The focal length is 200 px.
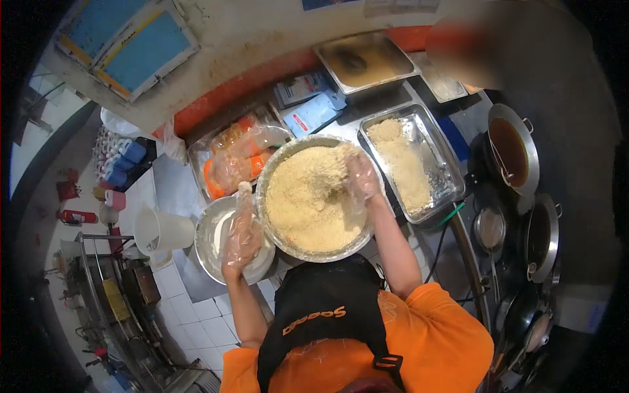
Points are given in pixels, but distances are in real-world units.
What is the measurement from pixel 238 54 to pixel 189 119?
1.066ft

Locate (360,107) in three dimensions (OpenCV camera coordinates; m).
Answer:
(0.153, -0.316, 0.699)

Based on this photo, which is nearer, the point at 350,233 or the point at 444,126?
the point at 350,233

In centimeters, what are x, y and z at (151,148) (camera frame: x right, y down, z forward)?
(-186.5, -47.2, 162.1)

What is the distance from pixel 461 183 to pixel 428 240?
0.972 m

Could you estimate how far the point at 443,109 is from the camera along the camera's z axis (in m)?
0.958

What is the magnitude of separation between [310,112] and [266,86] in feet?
0.742

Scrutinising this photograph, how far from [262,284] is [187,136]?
4.032 feet

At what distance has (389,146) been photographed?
653 mm

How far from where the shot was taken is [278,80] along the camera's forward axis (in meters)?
0.698

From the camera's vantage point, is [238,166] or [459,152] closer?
[238,166]

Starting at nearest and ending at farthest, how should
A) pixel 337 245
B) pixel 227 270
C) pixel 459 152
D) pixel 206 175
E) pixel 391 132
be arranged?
pixel 227 270 < pixel 337 245 < pixel 206 175 < pixel 391 132 < pixel 459 152

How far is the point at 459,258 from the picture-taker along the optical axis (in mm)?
1360

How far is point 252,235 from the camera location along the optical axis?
37.0 centimetres

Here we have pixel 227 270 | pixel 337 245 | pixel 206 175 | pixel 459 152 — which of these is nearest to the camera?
pixel 227 270

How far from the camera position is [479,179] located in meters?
0.776

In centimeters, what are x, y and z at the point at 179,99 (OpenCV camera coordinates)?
(-48.4, -31.6, 51.7)

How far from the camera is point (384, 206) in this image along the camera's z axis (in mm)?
430

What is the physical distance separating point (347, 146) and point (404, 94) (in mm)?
472

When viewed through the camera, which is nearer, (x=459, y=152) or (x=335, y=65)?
(x=335, y=65)

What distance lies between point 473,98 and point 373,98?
0.810m

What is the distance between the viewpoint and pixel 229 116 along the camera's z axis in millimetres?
759

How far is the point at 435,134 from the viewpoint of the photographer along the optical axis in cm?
64.7
